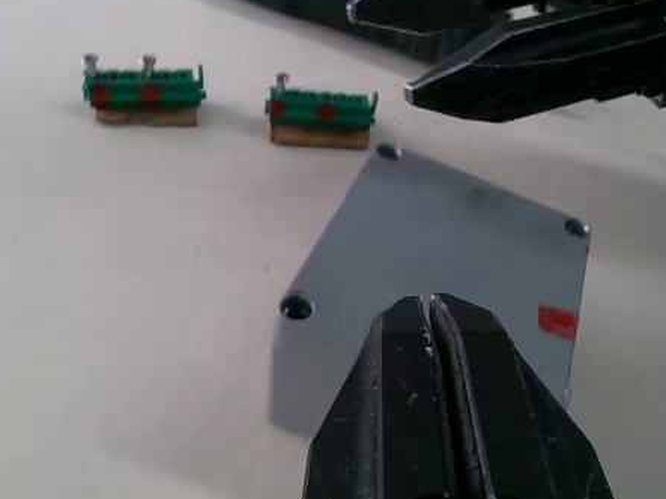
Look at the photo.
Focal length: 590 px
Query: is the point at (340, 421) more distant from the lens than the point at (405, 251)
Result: No
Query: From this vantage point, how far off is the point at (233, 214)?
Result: Somewhere near 236 mm.
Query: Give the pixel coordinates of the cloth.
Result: I can't spot any cloth.
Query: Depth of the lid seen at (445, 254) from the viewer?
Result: Somewhere near 162 mm.
